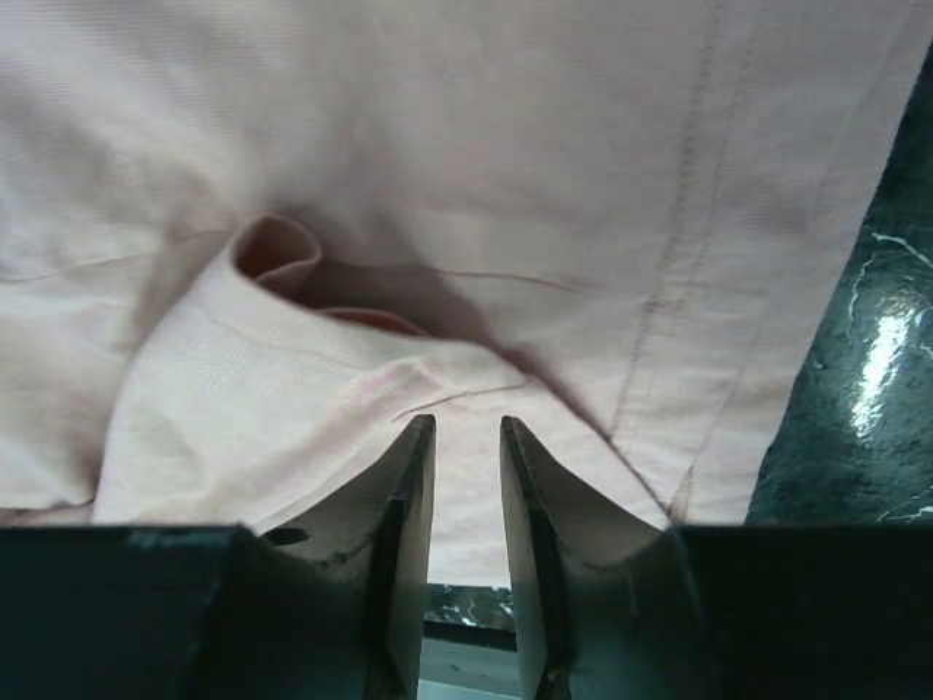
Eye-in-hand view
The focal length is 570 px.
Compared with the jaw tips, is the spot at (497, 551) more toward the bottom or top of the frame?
The spot at (497, 551) is nearer the bottom of the frame than the jaw tips.
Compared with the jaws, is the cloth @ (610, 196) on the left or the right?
I'd say right.
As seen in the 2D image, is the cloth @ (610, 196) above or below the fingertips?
The cloth @ (610, 196) appears above the fingertips in the 2D image.
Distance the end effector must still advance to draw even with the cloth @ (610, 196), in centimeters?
2.1 cm forward.
